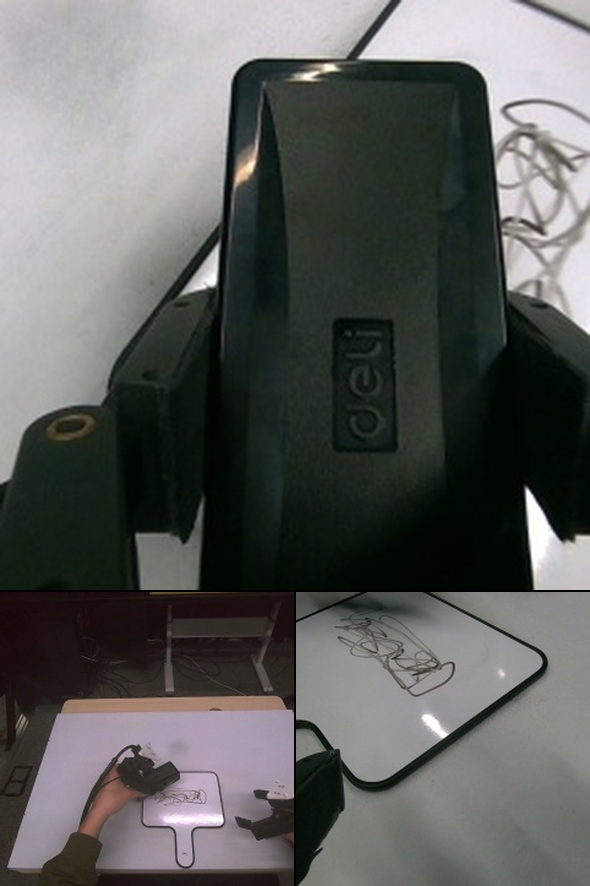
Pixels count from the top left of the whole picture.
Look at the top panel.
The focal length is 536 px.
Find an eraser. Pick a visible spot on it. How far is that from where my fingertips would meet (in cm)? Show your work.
Where the fingertips would meet: pixel (352, 330), depth ≈ 11.4 cm
Eraser: pixel (357, 333), depth ≈ 7.9 cm
Forward = object depth - fingertip depth = 7.9 - 11.4 = -3.5 cm
Right of the fingertips ≈ -0.2 cm
Down from the fingertips ≈ -0.2 cm
Straight-line distance = sqrt(forward^2 + right^2 + down^2) = sqrt((-3.5)^2 + (-0.2)^2 + (-0.2)^2) = 3.5 cm
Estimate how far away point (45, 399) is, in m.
0.148
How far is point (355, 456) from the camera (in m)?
0.075
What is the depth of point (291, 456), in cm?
7.5
